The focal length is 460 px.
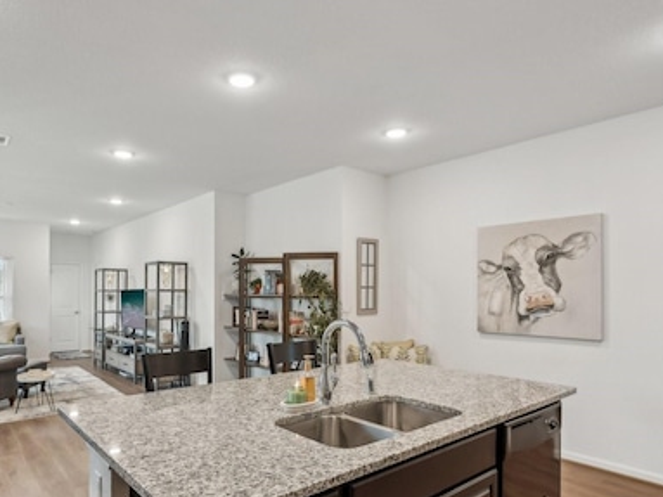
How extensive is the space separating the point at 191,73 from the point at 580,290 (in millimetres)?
3181

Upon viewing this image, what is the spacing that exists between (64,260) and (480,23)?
9.77 metres

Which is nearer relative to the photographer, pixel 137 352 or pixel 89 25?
pixel 89 25

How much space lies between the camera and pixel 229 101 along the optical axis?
3083 millimetres

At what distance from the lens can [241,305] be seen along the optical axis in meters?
5.31

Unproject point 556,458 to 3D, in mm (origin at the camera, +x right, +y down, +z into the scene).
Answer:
(1053, 1008, 2281)

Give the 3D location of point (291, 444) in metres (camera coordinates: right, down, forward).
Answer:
(-0.14, 0.64, 1.45)

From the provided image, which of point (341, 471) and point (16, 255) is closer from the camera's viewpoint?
point (341, 471)

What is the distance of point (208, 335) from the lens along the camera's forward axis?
5.74 metres

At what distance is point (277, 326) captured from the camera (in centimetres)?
510

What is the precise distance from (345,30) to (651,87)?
2.10m

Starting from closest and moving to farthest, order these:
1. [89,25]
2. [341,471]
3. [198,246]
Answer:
[341,471]
[89,25]
[198,246]

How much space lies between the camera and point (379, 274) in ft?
16.3

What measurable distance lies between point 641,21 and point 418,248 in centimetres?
264

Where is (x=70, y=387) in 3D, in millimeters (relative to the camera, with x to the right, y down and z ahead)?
(-3737, 1974, 6023)

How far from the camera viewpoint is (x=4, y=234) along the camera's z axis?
25.6 feet

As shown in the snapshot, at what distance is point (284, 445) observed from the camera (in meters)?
1.43

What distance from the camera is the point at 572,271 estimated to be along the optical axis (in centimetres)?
382

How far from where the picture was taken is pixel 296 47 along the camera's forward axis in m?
2.47

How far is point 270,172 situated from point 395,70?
2.36 m

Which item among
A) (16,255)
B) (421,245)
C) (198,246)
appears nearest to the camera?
(421,245)

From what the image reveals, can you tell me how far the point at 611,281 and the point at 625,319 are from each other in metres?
0.29

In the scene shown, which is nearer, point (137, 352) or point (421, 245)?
point (421, 245)
